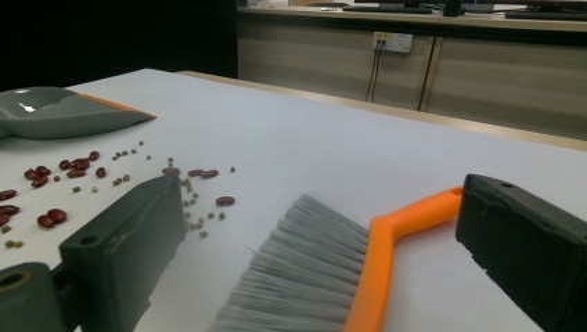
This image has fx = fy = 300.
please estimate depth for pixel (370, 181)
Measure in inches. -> 10.8 in
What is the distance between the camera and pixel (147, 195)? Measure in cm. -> 7.8 cm
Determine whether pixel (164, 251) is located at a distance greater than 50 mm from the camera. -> yep
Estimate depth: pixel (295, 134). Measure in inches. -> 14.2 in
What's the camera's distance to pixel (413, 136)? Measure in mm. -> 362 mm
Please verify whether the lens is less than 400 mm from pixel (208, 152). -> yep
